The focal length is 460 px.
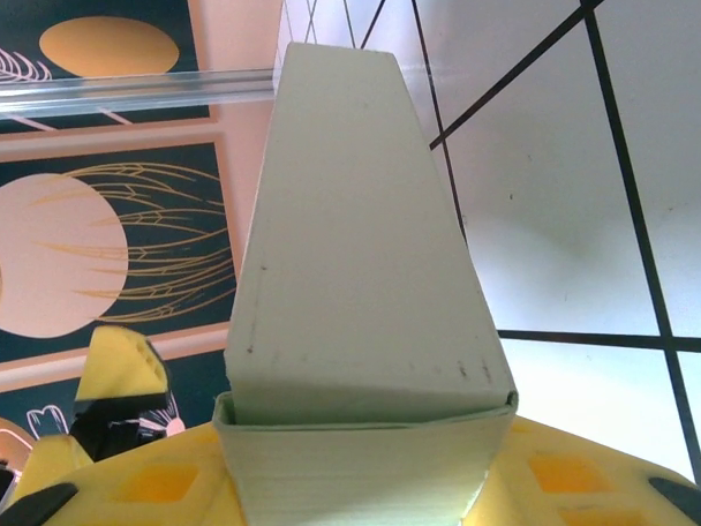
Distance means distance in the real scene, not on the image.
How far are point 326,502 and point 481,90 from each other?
0.175 meters

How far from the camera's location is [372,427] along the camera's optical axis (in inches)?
2.44

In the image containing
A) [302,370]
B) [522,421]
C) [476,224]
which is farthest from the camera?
[476,224]

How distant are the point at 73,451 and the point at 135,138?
0.665 metres

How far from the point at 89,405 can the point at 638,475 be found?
332mm

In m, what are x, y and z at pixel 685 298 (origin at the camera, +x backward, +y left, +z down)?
(-0.120, -0.089, 0.009)

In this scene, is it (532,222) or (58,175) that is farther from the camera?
(58,175)

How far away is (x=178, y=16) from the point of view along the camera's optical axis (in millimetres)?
609

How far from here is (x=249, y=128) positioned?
0.796 m

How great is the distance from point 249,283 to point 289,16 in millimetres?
542

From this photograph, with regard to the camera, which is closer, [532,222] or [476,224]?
[532,222]

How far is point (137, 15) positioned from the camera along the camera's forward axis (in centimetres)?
59.2

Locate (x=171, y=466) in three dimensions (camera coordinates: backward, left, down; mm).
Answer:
(-71, 28, 32)

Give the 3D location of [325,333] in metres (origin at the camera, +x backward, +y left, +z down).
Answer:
(-0.066, 0.004, 0.010)

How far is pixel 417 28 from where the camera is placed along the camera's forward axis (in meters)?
0.238

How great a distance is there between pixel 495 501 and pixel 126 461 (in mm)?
56

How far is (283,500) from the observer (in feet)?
0.234

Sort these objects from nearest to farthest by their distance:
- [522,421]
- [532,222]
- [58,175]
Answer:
1. [522,421]
2. [532,222]
3. [58,175]

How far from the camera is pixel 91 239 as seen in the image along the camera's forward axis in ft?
2.359

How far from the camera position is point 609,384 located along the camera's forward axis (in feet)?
0.493

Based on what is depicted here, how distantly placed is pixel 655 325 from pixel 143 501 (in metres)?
0.135

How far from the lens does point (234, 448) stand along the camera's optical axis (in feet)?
0.206

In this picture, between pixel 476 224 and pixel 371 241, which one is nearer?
pixel 371 241
